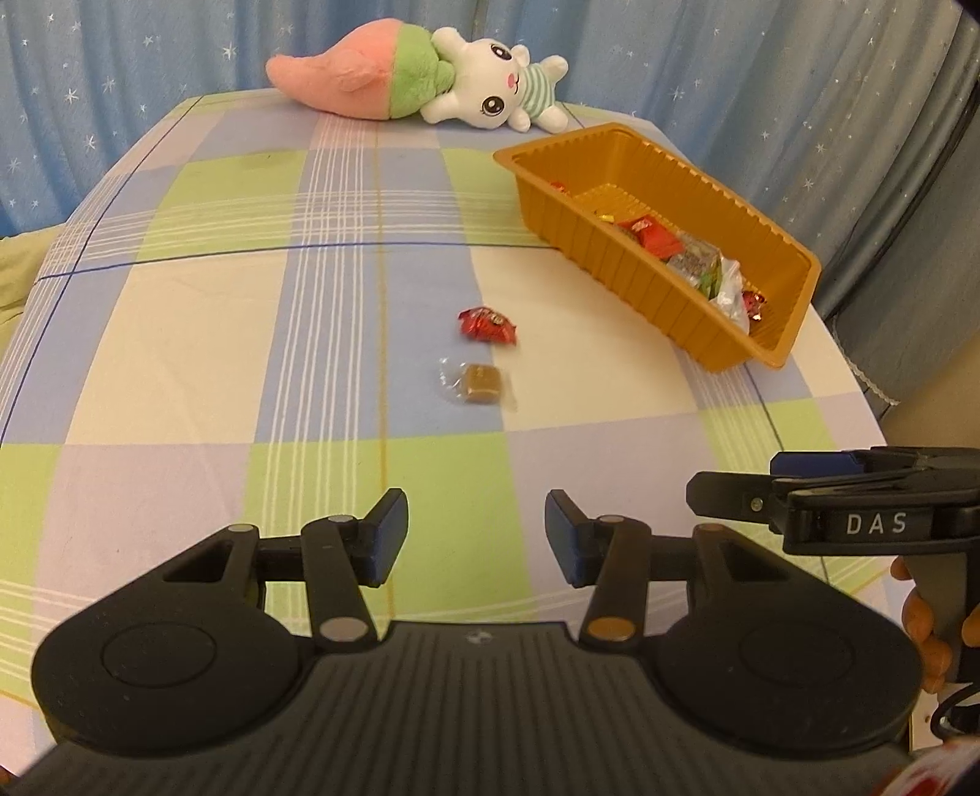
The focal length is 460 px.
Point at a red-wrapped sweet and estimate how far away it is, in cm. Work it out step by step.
Pixel: (484, 324)
Opposite edges: (460, 321), (515, 327)
Size in the image = √((515 - 460)² + (327 - 321)²) = 55 px
Physical size ≈ 3.8 cm
Distance = focal length · physical size / size in the image = 460 · 3.8 / 55 = 31.8 cm
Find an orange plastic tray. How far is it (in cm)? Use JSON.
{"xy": [614, 172], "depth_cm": 45.6}
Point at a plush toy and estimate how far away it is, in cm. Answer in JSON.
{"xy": [389, 67], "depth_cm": 40.6}
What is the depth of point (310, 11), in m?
0.509
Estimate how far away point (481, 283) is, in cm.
34.3
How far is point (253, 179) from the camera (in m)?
0.386
